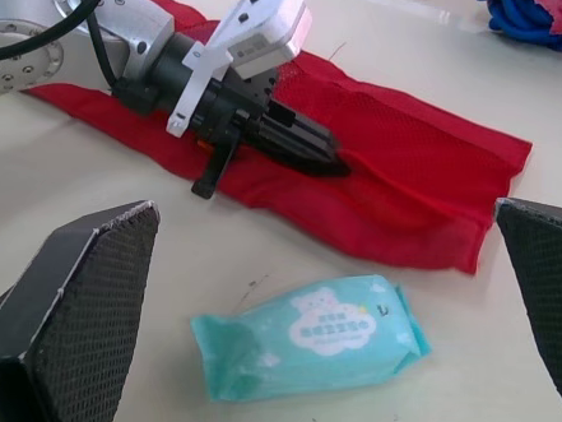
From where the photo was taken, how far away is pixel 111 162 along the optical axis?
1.079 feet

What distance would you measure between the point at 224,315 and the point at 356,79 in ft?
0.824

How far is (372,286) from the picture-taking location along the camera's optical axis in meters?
0.245

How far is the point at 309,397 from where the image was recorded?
8.90 inches

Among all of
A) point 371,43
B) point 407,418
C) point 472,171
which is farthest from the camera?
point 371,43

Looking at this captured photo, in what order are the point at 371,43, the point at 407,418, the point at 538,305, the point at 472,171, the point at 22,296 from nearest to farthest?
the point at 22,296 → the point at 538,305 → the point at 407,418 → the point at 472,171 → the point at 371,43

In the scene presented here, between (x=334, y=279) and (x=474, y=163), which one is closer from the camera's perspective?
(x=334, y=279)

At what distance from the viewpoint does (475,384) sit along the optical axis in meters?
0.231

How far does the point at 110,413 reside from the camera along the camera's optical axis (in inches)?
2.95

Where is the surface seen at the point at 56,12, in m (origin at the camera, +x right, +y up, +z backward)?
(-0.123, 0.109, -0.265)

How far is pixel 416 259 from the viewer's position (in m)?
0.274

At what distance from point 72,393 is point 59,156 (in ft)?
0.980

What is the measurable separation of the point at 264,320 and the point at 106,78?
16.5 centimetres

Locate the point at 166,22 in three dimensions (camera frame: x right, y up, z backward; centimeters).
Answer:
(-6.7, 11.1, -28.7)

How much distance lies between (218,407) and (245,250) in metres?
0.091

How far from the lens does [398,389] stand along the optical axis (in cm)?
22.9

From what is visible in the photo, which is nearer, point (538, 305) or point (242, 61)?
point (538, 305)

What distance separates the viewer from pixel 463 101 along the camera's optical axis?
1.354 feet

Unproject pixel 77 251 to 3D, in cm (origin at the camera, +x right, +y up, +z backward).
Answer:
(-2.9, -0.6, -7.1)

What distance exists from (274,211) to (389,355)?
11.2cm

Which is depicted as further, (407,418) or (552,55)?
(552,55)

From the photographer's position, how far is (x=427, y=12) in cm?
55.1

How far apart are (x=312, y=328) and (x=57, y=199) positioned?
18.0 centimetres
